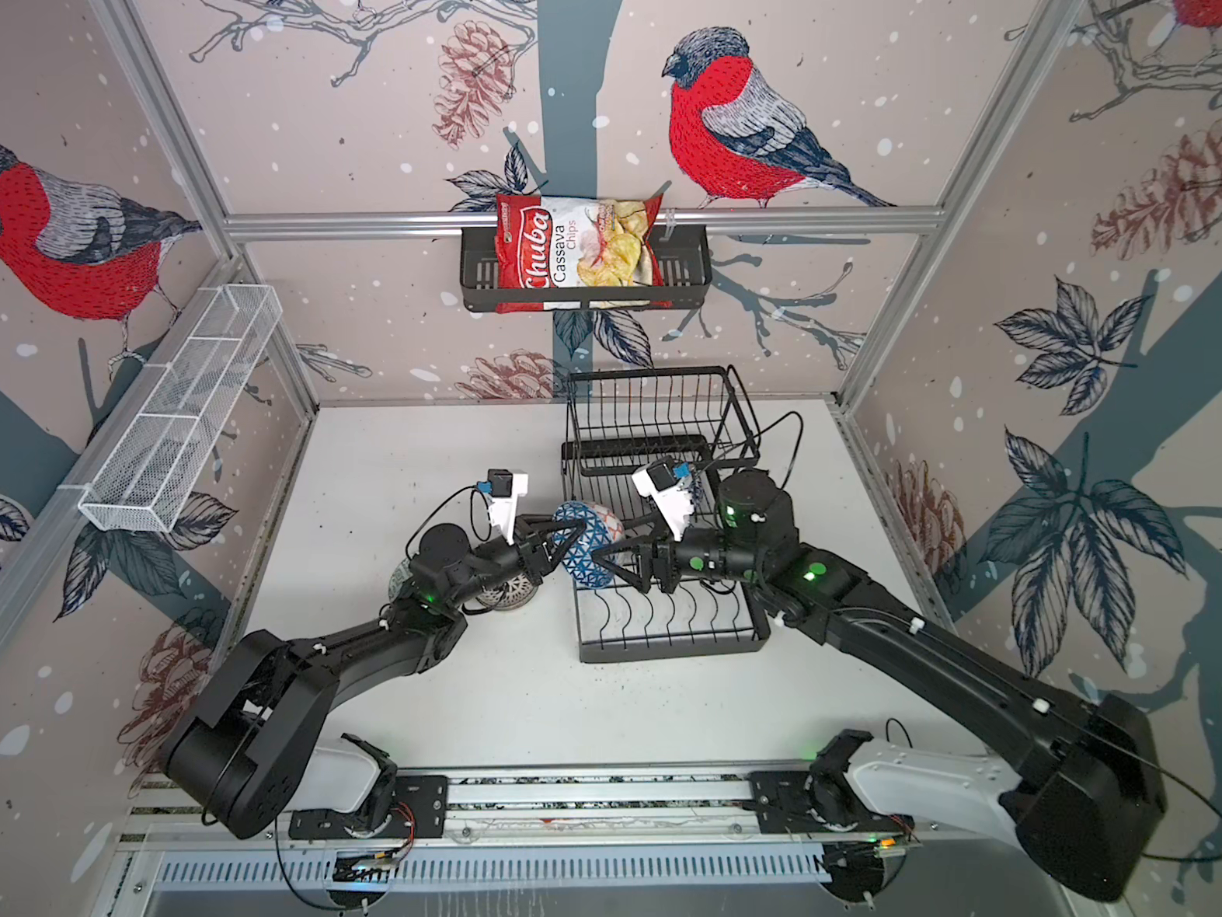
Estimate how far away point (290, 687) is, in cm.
44.6
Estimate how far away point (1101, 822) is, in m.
0.38
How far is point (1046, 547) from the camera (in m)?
0.77
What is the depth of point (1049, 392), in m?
0.75
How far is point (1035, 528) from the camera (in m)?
0.79
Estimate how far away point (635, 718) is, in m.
0.84
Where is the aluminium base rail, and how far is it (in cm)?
(663, 791), 132.9 cm
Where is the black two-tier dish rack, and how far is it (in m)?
(619, 620), 0.915 m
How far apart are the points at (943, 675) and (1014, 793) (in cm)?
12.0
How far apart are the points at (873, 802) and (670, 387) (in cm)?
59.5
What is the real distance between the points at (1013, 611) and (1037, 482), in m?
0.20
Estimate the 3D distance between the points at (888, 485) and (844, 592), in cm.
72.1
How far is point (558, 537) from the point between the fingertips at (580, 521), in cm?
3.7
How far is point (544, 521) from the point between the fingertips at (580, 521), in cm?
4.9
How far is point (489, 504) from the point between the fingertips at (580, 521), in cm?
13.2
